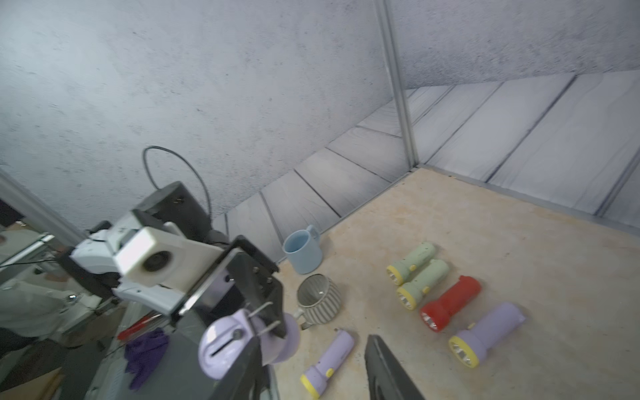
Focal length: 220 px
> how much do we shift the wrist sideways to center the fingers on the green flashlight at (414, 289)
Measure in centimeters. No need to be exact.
right by 19
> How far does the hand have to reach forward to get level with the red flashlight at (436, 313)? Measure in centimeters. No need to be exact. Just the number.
22
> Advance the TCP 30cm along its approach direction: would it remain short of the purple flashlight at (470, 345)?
No
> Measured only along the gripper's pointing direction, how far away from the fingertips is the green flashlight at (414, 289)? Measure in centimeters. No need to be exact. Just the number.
28
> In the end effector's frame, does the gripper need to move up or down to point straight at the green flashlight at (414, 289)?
down
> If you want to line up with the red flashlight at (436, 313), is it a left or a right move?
right
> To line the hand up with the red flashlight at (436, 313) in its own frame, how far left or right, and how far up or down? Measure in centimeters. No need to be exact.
right by 21 / down by 24
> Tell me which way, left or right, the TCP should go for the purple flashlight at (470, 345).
right
